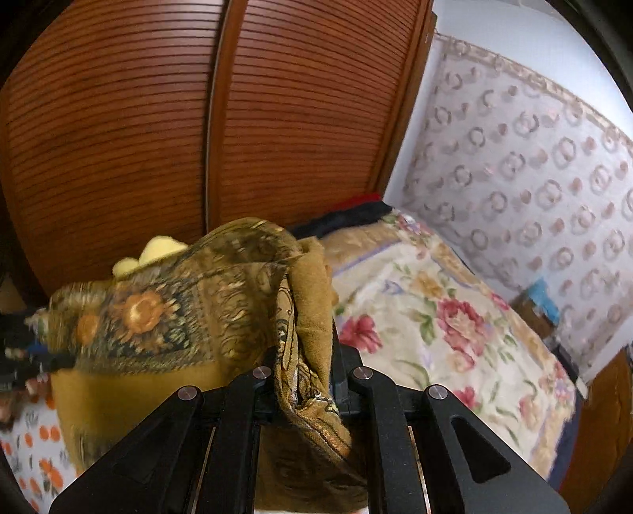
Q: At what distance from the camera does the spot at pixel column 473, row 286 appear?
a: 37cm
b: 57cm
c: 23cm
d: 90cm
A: d: 90cm
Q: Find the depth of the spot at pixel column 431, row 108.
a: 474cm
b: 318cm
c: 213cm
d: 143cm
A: d: 143cm
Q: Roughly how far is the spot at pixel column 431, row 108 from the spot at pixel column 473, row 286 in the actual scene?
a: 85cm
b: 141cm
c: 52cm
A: b: 141cm
